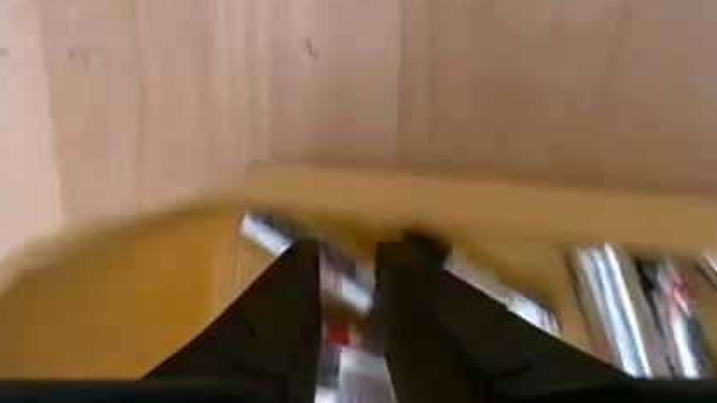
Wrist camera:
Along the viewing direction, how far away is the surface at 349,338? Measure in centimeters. 13.3 centimetres
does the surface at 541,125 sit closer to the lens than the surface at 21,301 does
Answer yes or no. yes
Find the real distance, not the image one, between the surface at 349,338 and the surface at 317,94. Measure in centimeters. 5.8 centimetres
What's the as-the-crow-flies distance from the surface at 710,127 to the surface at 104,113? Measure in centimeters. 14.1 centimetres
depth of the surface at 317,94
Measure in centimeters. 13.1 centimetres
